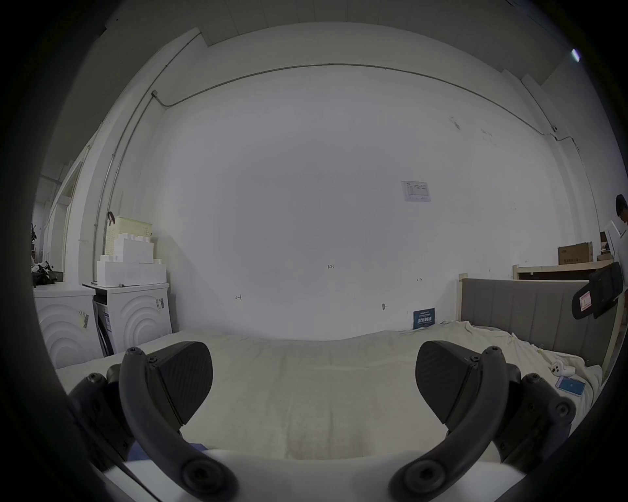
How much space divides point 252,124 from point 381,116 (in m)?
1.138

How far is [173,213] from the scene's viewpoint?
51.30 inches

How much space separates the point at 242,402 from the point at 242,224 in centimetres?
108.8

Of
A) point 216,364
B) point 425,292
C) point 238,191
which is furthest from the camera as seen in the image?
point 238,191

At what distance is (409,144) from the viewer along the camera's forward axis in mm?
1224

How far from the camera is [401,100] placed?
50.47 inches

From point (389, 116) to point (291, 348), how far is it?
6.330 feet

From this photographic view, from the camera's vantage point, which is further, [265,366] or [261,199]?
[261,199]

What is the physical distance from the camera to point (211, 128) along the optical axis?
1367 mm

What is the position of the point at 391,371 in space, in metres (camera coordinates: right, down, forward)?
(0.314, 0.488, 0.611)

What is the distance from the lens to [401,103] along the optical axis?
127.7cm

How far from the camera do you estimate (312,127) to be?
128.5 cm

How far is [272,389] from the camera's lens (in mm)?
538

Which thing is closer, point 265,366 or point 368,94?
point 265,366

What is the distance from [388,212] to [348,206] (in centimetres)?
27.9

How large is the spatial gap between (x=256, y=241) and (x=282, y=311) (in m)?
0.505

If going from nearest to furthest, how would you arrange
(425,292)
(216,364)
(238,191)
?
(216,364) < (425,292) < (238,191)

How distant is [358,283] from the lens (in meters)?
1.159

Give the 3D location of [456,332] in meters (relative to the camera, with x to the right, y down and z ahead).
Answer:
(0.821, 0.469, 0.797)

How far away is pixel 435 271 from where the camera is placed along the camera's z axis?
44.46 inches

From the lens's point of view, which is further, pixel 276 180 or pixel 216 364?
pixel 276 180

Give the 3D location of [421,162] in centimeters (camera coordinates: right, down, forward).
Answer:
(85.0, -70.4, 120.3)

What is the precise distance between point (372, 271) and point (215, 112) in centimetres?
213.5
